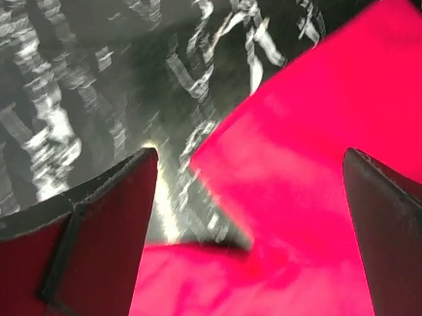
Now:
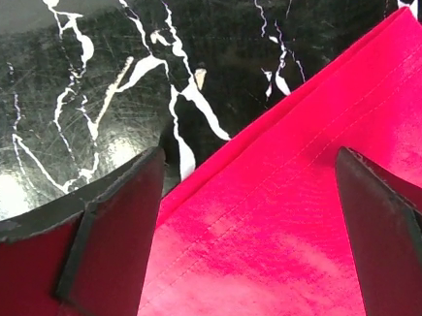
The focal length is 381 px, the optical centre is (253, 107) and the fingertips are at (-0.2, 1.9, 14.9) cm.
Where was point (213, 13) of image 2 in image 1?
out of view
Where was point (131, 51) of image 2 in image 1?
[230, 10]
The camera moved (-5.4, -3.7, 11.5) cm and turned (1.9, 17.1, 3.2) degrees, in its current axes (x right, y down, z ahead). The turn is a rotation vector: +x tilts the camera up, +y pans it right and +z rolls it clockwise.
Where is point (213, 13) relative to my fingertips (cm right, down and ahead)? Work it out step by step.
Same point in image 1: out of view, so can't triangulate
Estimated depth ≈ 14.3 cm
Right of the camera = (x - centre x) · depth / focal length = (213 - 253) · 14.3 / 381 = -1.5 cm
Down from the camera = (y - centre y) · depth / focal length = (13 - 107) · 14.3 / 381 = -3.5 cm
From the fingertips = (right, down, depth) - fingertips = (-1.5, -3.5, 14.3) - (-0.2, 1.9, 14.9) = (-1.3, -5.4, -0.6) cm
Would the fingertips close on that exact spot? no
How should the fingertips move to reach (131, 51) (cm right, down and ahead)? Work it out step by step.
Same point in image 1: (230, 10)
Lens distortion: small
With the camera's turn undone = (230, 10) rotated by (-1.9, -17.1, -3.2) degrees = (105, 22)
Shift in y = 22 - 51 = -29 px
Pixels from centre = 22 - 107 = -85 px
Depth = (focal length · move down - pixels from centre · move ahead) / shift = (381 · (-3.7) - (-85) · 11.5) / (-29) = (-1409.7 - (-977.5)) / (-29) = -432.2 / (-29) = 14.9 cm
Right of the camera = (x - centre x) · depth / focal length = (131 - 253) · 14.9 / 381 = -4.8 cm
Down from the camera = (y - centre y) · depth / focal length = (51 - 107) · 14.9 / 381 = -2.2 cm
From the fingertips = (right, down, depth) - fingertips = (-4.8, -2.2, 14.9) - (-0.2, 1.9, 14.9) = (-4.6, -4.1, 0.0) cm
Would the fingertips close on that exact spot? no
